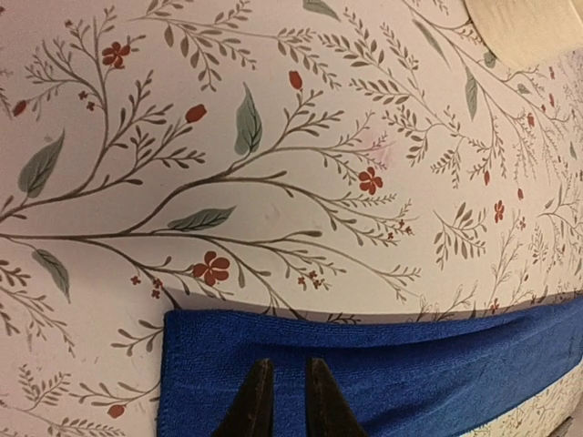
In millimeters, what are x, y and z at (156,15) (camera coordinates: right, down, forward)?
(-61, -92, 115)

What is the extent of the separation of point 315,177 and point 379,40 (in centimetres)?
9.2

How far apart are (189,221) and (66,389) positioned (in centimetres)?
11.0

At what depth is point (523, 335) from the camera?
0.230 m

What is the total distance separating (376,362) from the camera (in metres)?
0.165

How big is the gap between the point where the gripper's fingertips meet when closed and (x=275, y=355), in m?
0.055

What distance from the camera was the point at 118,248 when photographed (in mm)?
119

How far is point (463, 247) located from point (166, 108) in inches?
7.70

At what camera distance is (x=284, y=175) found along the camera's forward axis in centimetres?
14.1

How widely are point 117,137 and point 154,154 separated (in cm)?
1.8

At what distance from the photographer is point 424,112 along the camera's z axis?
168 millimetres

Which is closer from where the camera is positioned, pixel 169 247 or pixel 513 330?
pixel 169 247

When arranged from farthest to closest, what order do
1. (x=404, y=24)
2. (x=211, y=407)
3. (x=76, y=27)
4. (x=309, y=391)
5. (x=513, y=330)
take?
(x=513, y=330) → (x=404, y=24) → (x=211, y=407) → (x=76, y=27) → (x=309, y=391)

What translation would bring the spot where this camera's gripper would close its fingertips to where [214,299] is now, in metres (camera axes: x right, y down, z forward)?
(-0.034, -0.013, 0.041)

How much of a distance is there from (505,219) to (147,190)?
0.246m

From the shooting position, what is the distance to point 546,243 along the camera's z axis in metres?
0.240

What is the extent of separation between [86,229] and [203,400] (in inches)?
3.93

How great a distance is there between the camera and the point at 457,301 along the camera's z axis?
0.191 m

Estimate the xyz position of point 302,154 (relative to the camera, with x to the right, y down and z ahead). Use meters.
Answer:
(0.007, -0.028, 0.144)

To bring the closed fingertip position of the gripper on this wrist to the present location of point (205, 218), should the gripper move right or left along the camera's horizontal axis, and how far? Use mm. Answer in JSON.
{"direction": "left", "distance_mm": 36}

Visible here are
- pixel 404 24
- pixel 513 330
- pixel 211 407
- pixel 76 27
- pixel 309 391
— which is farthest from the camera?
pixel 513 330

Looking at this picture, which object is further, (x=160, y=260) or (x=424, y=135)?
(x=424, y=135)

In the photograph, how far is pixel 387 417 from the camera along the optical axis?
0.583ft

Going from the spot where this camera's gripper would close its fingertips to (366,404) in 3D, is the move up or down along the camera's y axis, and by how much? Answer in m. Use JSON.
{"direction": "down", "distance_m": 0.070}

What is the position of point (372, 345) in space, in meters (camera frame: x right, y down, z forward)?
(0.049, 0.077, 0.167)

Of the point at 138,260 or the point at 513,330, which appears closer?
the point at 138,260

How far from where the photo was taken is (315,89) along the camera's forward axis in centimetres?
14.4
